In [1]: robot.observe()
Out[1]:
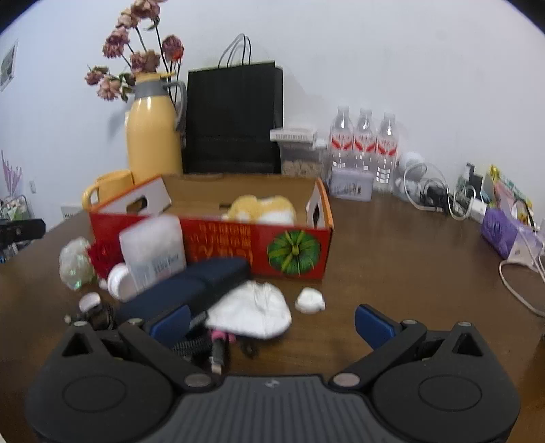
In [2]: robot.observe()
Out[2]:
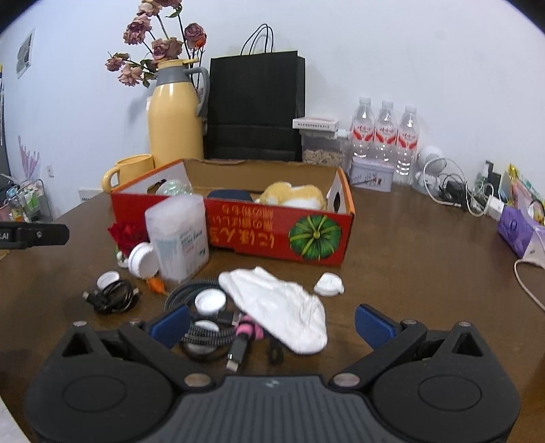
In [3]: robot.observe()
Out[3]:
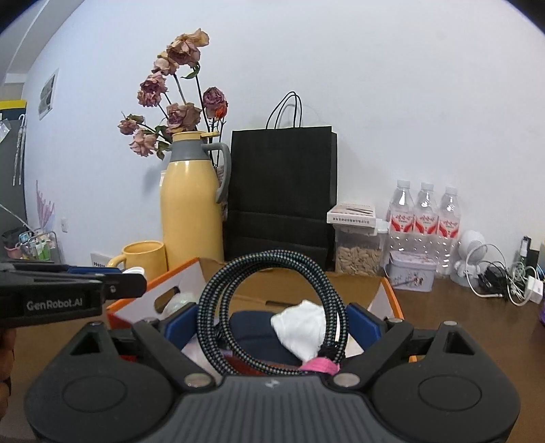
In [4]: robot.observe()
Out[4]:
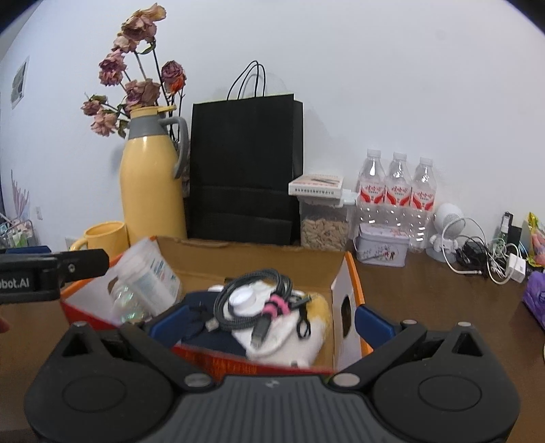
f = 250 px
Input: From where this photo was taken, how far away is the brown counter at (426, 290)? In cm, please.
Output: 39.4
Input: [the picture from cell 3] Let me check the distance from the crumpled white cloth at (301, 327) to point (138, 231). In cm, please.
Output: 90.1
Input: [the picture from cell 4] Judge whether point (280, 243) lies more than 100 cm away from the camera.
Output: Nope.
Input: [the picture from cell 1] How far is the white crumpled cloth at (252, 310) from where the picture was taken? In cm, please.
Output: 20.5
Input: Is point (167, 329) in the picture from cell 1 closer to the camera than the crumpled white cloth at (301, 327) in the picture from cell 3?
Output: Yep.
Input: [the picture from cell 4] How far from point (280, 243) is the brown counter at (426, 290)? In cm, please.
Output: 31.6
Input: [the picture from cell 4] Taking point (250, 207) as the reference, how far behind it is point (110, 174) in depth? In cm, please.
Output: 24.0
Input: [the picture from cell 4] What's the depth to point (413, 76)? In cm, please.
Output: 43.2
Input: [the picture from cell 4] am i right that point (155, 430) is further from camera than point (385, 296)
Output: Nope.
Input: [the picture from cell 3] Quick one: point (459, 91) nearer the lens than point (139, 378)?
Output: Nope.
